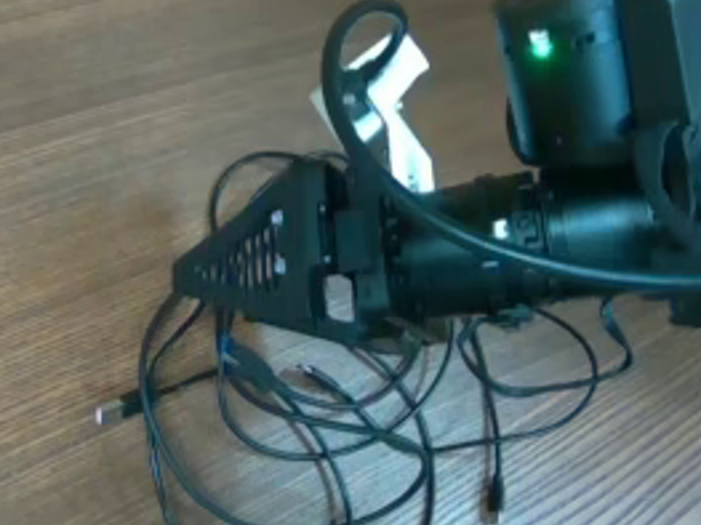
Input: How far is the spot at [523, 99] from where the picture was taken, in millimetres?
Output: 332 mm
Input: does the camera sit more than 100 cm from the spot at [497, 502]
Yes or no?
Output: no
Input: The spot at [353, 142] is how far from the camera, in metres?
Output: 0.360 m
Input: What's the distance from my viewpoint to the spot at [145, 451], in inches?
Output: 16.7 in
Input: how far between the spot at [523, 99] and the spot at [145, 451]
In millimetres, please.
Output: 244 mm
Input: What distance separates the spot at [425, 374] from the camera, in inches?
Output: 20.8 in
